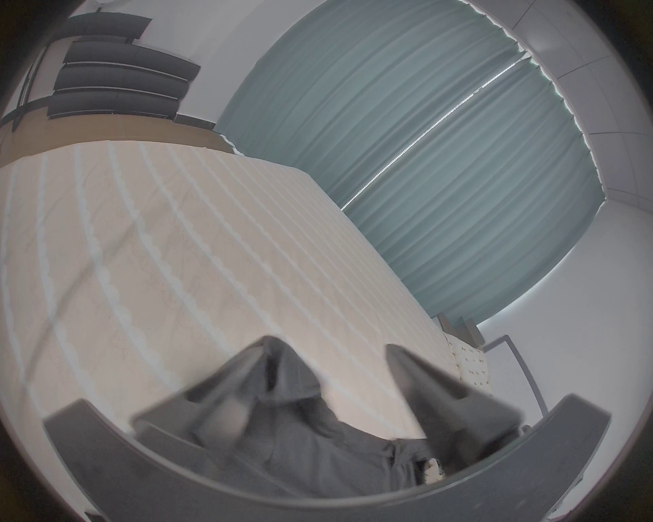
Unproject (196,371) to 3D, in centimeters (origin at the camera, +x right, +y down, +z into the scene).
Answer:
(-14.2, 12.1, 14.5)

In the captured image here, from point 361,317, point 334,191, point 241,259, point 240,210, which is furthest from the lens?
point 334,191

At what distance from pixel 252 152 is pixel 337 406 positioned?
1923 mm

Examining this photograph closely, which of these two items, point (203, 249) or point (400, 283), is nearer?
point (203, 249)

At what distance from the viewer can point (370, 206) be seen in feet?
4.317

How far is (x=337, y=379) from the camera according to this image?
0.277 m

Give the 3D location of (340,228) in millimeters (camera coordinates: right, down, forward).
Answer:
(67, -152, 823)

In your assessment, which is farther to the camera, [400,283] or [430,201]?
[430,201]

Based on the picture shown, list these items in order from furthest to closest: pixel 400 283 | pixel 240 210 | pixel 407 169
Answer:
pixel 407 169 > pixel 400 283 > pixel 240 210

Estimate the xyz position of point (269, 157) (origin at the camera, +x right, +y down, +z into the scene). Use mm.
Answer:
(-519, -946, 1429)

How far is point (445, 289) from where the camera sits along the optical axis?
136.2 cm

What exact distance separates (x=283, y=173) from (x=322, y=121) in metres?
0.848

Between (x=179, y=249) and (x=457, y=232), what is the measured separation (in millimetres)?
1583

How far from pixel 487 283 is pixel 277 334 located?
5.911ft

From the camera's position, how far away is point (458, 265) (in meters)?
1.256

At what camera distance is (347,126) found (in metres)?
1.145

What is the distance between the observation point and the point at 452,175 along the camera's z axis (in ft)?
3.423

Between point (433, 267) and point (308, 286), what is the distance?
132.6 centimetres

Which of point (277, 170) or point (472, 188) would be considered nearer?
point (277, 170)

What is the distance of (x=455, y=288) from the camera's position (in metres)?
1.330

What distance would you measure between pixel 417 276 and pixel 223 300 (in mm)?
1496

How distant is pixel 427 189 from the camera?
3.741ft

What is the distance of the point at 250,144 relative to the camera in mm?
1437
